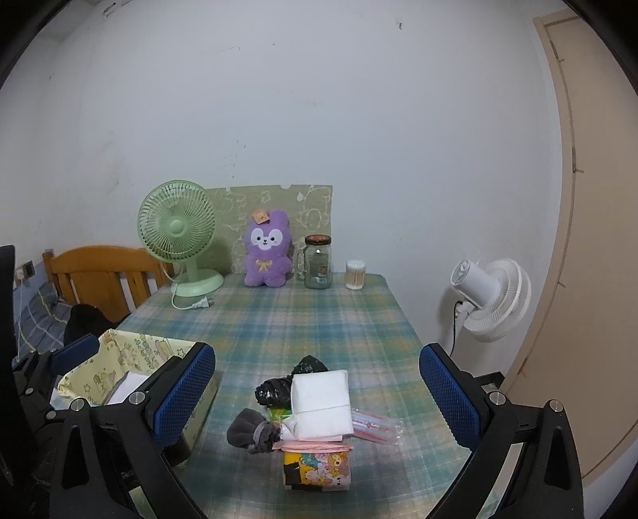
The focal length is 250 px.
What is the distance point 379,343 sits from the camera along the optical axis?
0.459m

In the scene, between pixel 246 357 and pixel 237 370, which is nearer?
pixel 237 370

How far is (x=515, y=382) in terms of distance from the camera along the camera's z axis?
900 mm

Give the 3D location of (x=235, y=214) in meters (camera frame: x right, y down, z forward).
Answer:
(-0.254, -0.187, 0.717)

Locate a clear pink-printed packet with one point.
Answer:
(375, 425)

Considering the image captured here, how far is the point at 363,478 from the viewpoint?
0.690ft

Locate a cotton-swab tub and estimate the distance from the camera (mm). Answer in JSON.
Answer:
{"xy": [354, 275], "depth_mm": 670}

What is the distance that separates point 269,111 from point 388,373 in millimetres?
732

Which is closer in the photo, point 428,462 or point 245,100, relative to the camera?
point 428,462

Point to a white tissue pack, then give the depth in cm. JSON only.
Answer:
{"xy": [322, 401], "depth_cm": 26.3}

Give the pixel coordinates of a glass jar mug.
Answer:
(318, 262)

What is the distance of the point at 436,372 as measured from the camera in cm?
8.9

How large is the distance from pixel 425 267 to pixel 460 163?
1.265ft

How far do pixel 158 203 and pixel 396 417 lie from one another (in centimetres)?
64.7

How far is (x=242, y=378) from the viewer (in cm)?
36.9

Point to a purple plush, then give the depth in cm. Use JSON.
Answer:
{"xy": [266, 255], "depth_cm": 66.5}

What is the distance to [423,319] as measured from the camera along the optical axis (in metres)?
0.876

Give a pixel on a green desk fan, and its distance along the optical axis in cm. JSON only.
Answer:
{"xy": [179, 239], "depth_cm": 53.2}

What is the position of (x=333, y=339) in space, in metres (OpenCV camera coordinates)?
(0.033, 0.127, 0.476)

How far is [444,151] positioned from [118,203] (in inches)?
45.70

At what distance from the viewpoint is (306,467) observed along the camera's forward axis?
210 mm

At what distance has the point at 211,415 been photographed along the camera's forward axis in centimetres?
29.0
